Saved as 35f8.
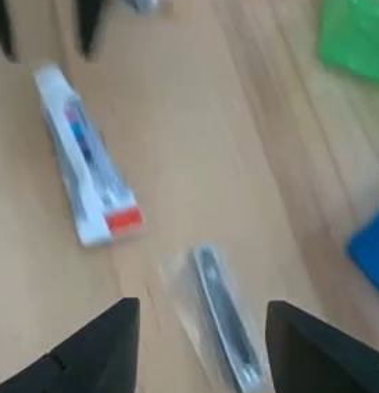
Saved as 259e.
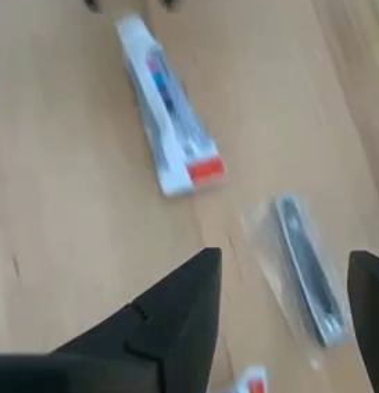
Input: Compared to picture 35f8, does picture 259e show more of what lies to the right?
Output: no
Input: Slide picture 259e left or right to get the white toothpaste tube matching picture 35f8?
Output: left
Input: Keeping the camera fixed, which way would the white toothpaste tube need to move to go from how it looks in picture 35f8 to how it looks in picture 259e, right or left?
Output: right
